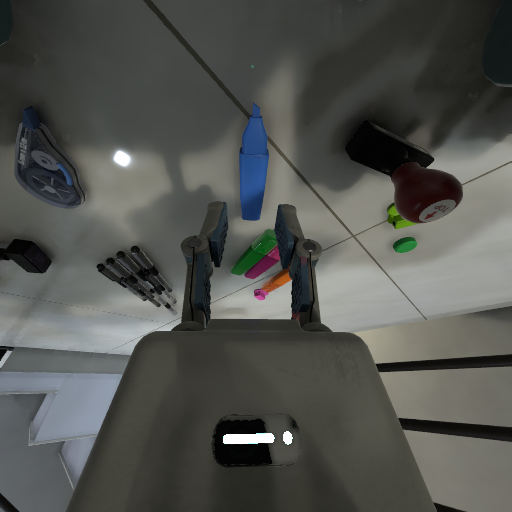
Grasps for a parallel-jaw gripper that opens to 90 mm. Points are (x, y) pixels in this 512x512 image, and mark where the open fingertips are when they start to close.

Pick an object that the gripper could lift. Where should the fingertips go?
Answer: [[385, 250], [424, 234]]

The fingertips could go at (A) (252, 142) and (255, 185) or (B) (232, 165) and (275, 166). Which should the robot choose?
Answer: B

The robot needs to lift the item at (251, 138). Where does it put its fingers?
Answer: [[227, 170], [277, 174]]

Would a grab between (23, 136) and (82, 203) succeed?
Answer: No

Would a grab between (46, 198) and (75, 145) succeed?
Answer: Yes

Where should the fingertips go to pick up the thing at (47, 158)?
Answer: [[0, 135], [100, 190]]

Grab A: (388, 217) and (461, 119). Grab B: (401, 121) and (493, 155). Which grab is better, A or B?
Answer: A

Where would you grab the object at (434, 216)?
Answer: [[384, 209], [452, 141]]

